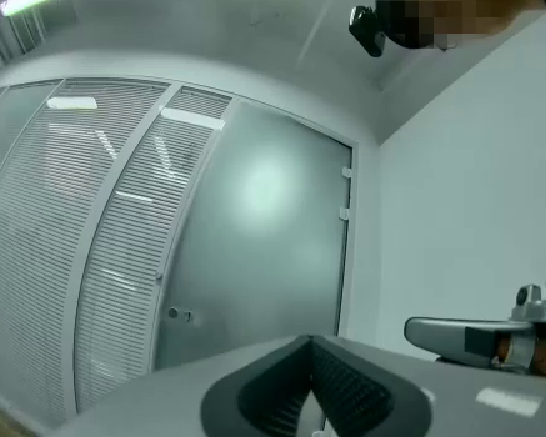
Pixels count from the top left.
Query: Along the viewing direction, how far away is pixel column 375, row 117? Tell me briefly.
Result: Pixel column 375, row 117 sits 1469 millimetres from the camera.
Query: please estimate depth for pixel column 213, row 312
Answer in a sentence.
Result: Looking through the camera, pixel column 213, row 312 is about 743 millimetres away.
Query: So how much further back is pixel column 311, row 80 than pixel column 289, row 272, then? Answer in a sentence.
Result: In this image, pixel column 311, row 80 is behind pixel column 289, row 272 by roughly 556 millimetres.
Query: Need the closer of pixel column 409, row 304 and pixel column 374, row 146 to the camera. Answer in a sentence.
Result: Of pixel column 409, row 304 and pixel column 374, row 146, the lower depth value goes to pixel column 409, row 304.
